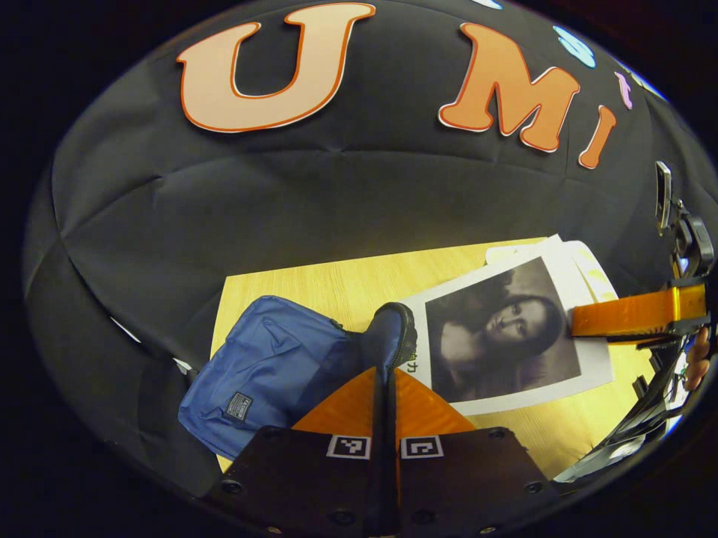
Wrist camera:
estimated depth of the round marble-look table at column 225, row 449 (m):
Not visible.
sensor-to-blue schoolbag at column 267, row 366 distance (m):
0.315
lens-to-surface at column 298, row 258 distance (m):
0.583
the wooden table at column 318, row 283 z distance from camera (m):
0.580
